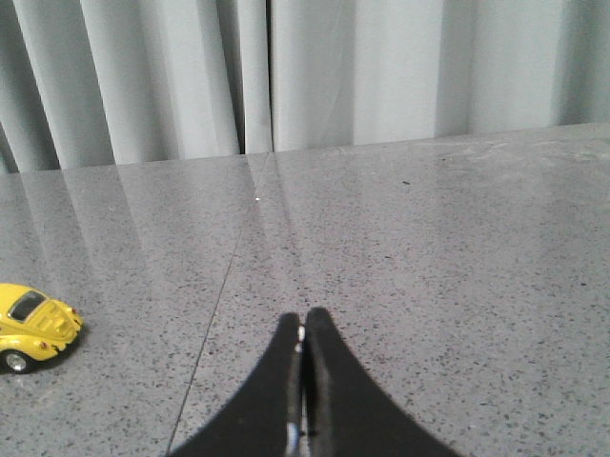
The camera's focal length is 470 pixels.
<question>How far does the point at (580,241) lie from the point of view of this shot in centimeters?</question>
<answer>35.3 cm</answer>
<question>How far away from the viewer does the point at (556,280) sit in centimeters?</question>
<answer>30.6 cm</answer>
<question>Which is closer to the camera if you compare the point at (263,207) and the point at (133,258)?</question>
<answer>the point at (133,258)</answer>
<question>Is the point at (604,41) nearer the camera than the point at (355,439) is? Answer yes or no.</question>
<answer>no</answer>
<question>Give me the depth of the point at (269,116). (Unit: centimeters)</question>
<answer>67.9 cm</answer>
